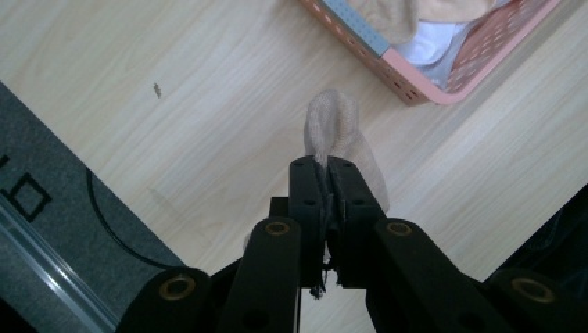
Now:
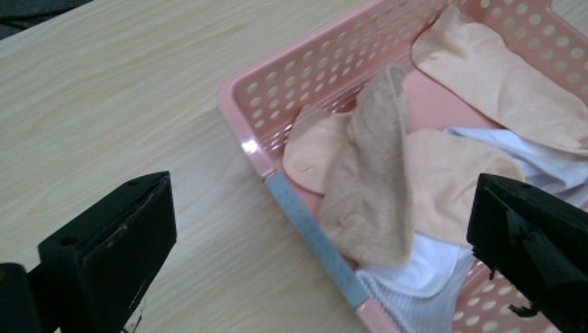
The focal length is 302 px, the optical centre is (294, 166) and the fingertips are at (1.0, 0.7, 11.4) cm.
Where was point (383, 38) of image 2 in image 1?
out of view
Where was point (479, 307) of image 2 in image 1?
[466, 64]
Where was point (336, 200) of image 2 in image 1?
[358, 4]
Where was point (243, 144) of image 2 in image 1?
out of view
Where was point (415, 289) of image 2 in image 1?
[423, 60]
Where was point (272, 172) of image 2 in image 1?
out of view
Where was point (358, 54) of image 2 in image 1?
out of view
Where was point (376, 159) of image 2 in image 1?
out of view
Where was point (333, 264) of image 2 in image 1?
[364, 29]
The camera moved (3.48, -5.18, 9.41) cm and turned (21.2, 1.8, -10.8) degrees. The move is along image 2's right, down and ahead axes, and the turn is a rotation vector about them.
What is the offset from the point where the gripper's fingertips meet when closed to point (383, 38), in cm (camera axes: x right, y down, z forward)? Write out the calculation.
In image 1: out of view, so can't triangulate
Estimated depth ≈ 25.2 cm
Right of the camera = (x − centre x) × depth / focal length = (383 − 294) × 25.2 / 302 = 7.4 cm
Down from the camera = (y − centre y) × depth / focal length = (38 − 166) × 25.2 / 302 = -10.7 cm
Offset = (right, down, depth) − fingertips = (7.4, -10.7, 25.2) − (1.0, 0.7, 11.4) = (6.4, -11.4, 13.8) cm
Between the fingers? no
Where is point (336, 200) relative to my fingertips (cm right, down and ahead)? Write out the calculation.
In image 1: (358, 4)
Lens distortion: small
With the camera's turn undone = (358, 4) rotated by (-21.2, -1.8, 10.8) degrees = (358, 141)
Shift in y = 141 − 200 = -59 px
Pixels from centre = 141 − 166 = -25 px
Depth = (focal length × move down − pixels from centre × move ahead) / shift = (302 × (-5.18) − (-25) × 9.41) / (-59) = (-1564.36 − (-235.25)) / (-59) = -1329.11 / (-59) = 22.5 cm
Right of the camera = (x − centre x) × depth / focal length = (336 − 294) × 22.5 / 302 = 3.1 cm
Down from the camera = (y − centre y) × depth / focal length = (200 − 166) × 22.5 / 302 = 2.5 cm
Offset = (right, down, depth) − fingertips = (3.1, 2.5, 22.5) − (1.0, 0.7, 11.4) = (2.1, 1.8, 11.1) cm
Between the fingers? no
